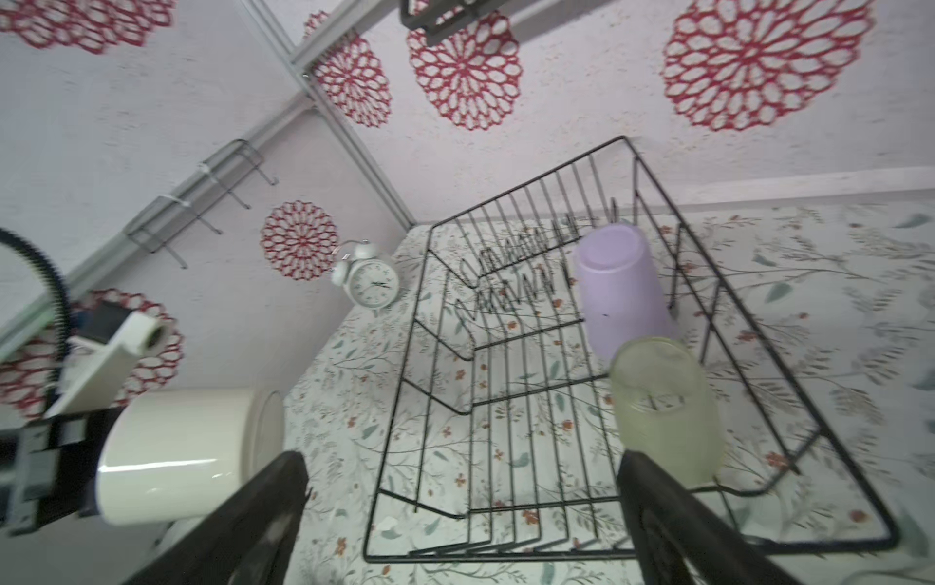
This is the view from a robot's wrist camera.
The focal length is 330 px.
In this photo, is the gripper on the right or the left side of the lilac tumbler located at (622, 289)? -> left
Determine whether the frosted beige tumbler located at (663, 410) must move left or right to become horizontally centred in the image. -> left
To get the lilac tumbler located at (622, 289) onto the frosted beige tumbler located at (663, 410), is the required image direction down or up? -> down
